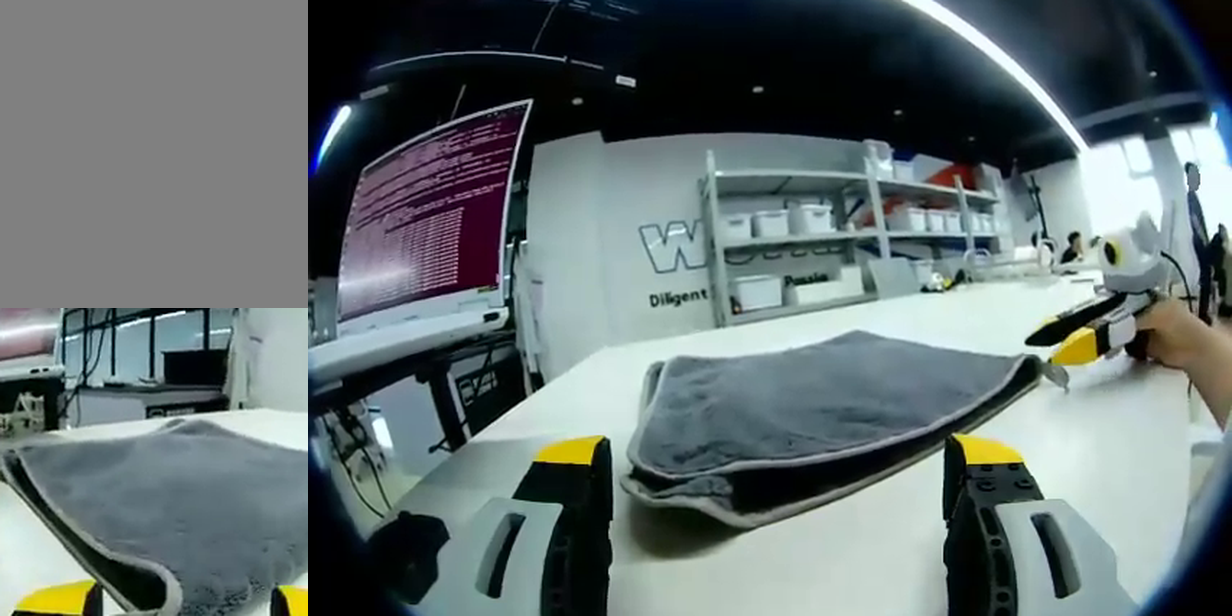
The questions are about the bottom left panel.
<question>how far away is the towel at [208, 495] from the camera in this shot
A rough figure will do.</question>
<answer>26 cm.</answer>
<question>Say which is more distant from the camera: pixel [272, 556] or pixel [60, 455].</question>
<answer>Pixel [60, 455].</answer>
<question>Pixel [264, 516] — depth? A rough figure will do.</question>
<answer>22 cm.</answer>
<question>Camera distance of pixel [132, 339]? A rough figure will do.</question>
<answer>492 cm.</answer>
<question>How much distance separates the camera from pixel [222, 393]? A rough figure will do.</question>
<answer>274 cm.</answer>
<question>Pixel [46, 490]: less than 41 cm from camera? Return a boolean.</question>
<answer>True</answer>
